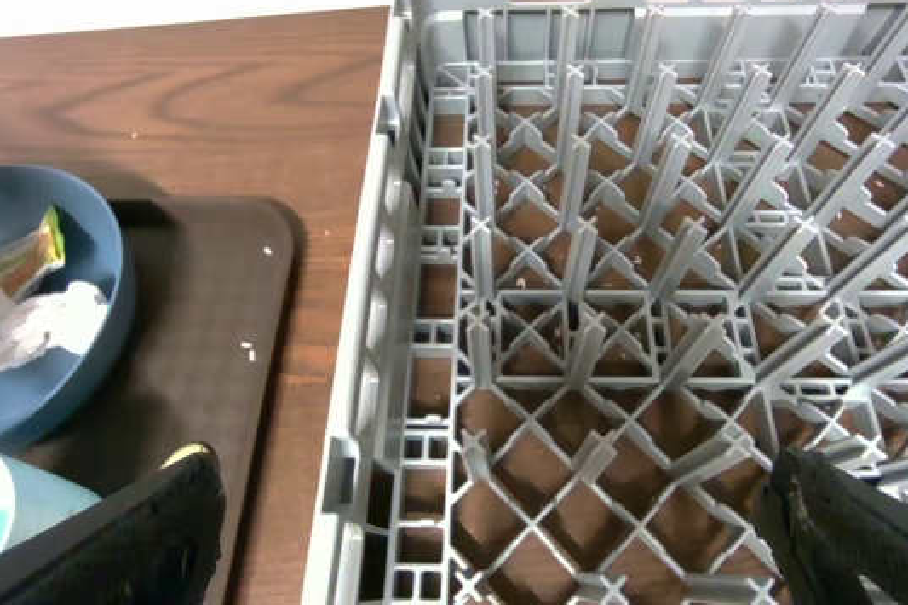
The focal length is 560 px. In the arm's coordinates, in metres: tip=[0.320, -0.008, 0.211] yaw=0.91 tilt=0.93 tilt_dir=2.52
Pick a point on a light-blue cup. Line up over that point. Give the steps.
Light-blue cup: pixel (9, 500)
Where the gripper would land: (505, 565)
Error right in the image ≈ -0.207 m
Error up in the image ≈ 0.019 m
Image right, in the arm's axes = (cos(yaw), sin(yaw)) = (cos(0.91), sin(0.91)) = (0.614, 0.790)
Image up, in the arm's axes = (-sin(yaw), cos(yaw)) = (-0.790, 0.614)
Move = error right × image right + error up × image up = -0.207 × (0.614, 0.790) + 0.019 × (-0.790, 0.614) = (-0.142, -0.152) m
Goal = tip + move = (0.320, -0.008) + (-0.142, -0.152) = (0.178, -0.160) m
Length of the move = √((-0.142)² + (-0.152)²) = 0.208 m
Lined up already (within 0.02 m)? 0.208 ≥ 0.02, so no
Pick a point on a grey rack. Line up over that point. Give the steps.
Grey rack: pixel (677, 256)
Where the gripper would land: (505, 565)
Error right in the image ≈ 0.095 m
Error up in the image ≈ 0.147 m
Image right, in the arm's axes = (cos(yaw), sin(yaw)) = (cos(0.91), sin(0.91)) = (0.614, 0.790)
Image up, in the arm's axes = (-sin(yaw), cos(yaw)) = (-0.790, 0.614)
Move = error right × image right + error up × image up = 0.095 × (0.614, 0.790) + 0.147 × (-0.790, 0.614) = (-0.058, 0.165) m
Goal = tip + move = (0.320, -0.008) + (-0.058, 0.165) = (0.262, 0.157) m
Length of the move = √((-0.058)² + 0.165²) = 0.175 m
Lined up already (within 0.02 m)? 0.175 ≥ 0.02, so no
